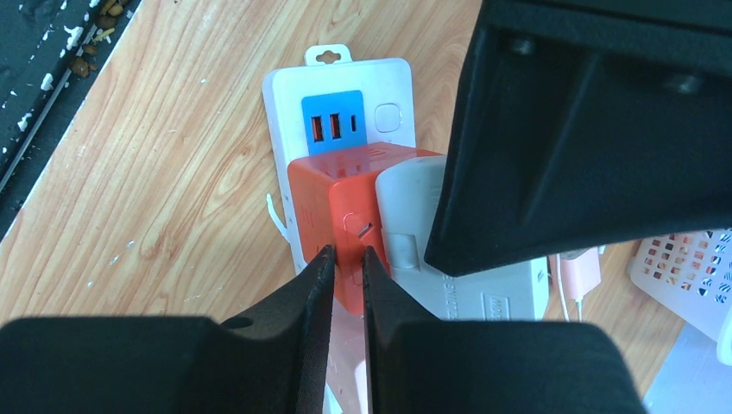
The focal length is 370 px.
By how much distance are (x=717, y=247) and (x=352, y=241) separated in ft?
1.235

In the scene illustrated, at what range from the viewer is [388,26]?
8.84 inches

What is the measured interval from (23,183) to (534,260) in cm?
21.7

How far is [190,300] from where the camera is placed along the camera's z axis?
21.2cm

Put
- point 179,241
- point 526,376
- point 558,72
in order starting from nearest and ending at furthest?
point 526,376
point 558,72
point 179,241

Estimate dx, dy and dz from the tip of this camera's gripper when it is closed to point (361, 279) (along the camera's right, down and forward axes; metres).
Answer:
(0.005, 0.011, 0.003)

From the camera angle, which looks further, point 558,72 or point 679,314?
point 679,314

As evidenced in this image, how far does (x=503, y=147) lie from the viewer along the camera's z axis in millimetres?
93

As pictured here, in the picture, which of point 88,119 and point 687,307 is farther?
point 687,307

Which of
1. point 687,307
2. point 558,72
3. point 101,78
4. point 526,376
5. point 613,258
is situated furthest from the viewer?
point 613,258

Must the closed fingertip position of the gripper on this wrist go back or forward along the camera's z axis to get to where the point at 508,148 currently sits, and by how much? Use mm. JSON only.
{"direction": "back", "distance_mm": 57}

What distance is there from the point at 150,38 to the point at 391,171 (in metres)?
0.136

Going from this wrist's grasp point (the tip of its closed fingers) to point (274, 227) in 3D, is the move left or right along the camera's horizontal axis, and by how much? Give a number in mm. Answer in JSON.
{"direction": "left", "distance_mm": 47}

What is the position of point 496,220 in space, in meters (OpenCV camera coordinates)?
(0.037, 0.004, 0.103)

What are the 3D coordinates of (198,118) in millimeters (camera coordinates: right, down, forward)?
(-85, -45, 192)

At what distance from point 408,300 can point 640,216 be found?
55 millimetres

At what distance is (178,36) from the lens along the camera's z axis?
17.9 cm

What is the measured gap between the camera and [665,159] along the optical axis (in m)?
0.075

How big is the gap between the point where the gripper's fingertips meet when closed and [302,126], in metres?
0.071

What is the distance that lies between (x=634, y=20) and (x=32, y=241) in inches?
9.30

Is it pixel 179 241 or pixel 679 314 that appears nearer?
pixel 179 241

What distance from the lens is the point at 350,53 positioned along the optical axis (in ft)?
0.718

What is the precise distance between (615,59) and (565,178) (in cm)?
2.8

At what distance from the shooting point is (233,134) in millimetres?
201

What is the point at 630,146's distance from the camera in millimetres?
77

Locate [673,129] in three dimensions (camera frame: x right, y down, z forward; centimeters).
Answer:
(6.1, -1.5, 7.2)

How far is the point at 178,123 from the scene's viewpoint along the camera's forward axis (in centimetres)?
18.8
